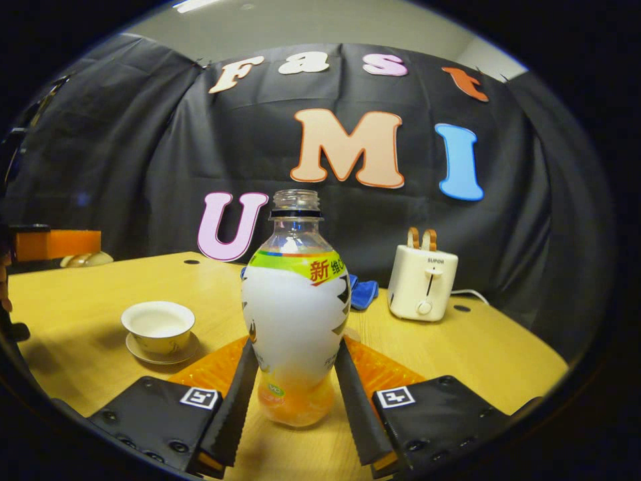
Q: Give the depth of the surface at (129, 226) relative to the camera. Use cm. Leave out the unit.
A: 69.8
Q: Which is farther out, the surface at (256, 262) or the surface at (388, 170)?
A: surface at (388, 170)
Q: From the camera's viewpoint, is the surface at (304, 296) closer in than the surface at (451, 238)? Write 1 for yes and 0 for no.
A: 1
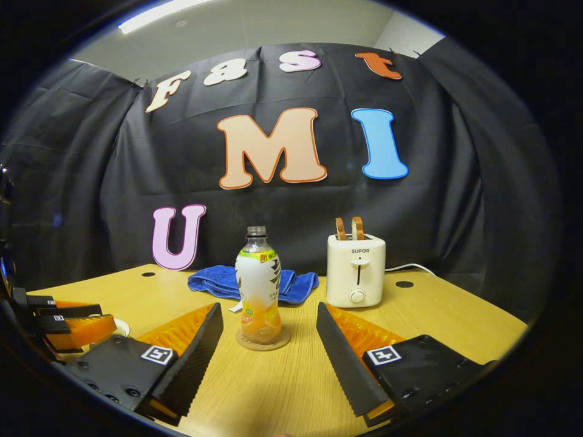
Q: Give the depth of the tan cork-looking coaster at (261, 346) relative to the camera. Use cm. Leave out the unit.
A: 24.6
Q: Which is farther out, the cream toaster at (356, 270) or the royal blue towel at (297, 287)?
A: royal blue towel
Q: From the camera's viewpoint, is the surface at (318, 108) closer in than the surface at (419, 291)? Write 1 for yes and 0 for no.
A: 0
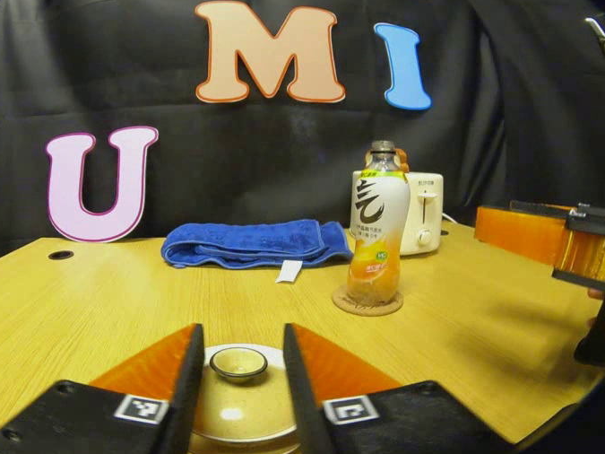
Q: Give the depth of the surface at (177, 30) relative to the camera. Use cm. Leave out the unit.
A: 46.2
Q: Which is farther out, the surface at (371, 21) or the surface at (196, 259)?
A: surface at (371, 21)
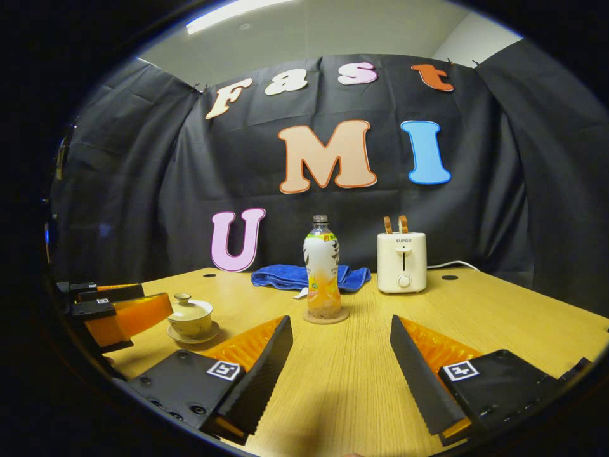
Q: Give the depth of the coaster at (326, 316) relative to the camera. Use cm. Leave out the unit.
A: 34.8
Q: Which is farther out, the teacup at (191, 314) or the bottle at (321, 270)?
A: bottle
